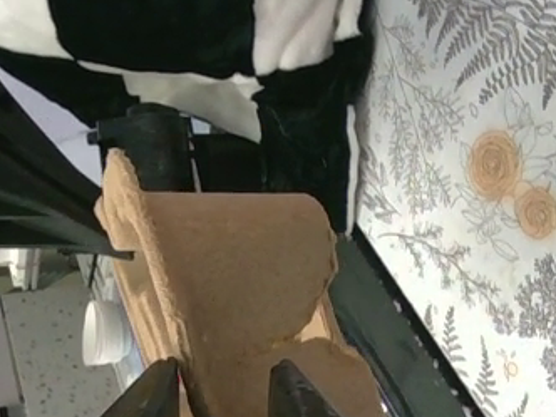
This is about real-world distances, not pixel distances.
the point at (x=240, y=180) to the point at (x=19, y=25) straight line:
8in
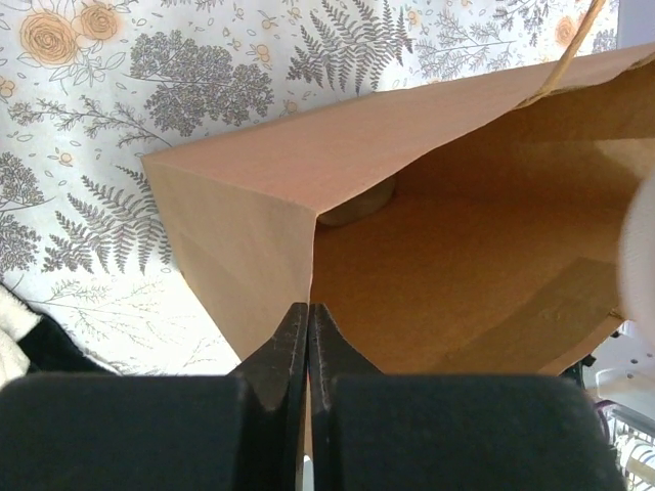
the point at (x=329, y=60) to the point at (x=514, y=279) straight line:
12in
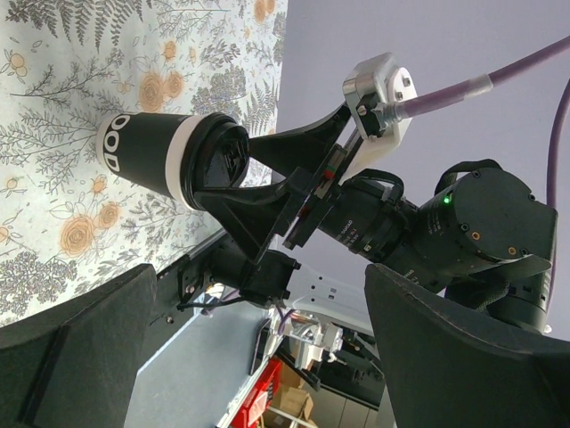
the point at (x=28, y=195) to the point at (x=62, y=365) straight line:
12in
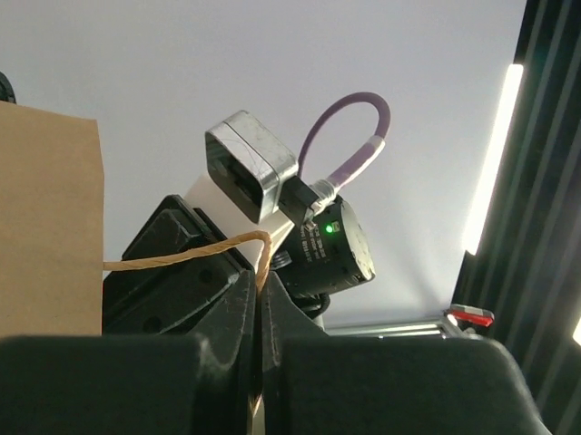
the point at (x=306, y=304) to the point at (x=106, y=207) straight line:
23in
